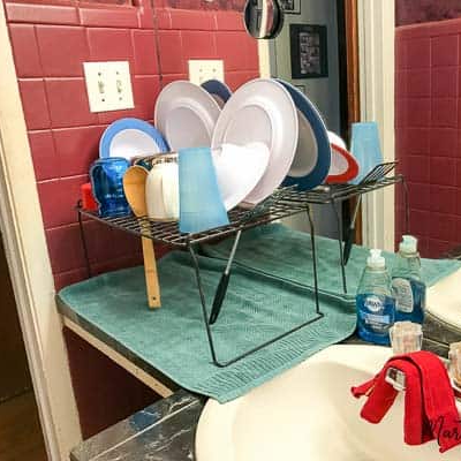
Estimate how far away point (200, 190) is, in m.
0.807
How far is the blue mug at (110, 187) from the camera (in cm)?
101.4
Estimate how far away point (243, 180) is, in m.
0.937
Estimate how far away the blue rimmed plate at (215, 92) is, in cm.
122.6
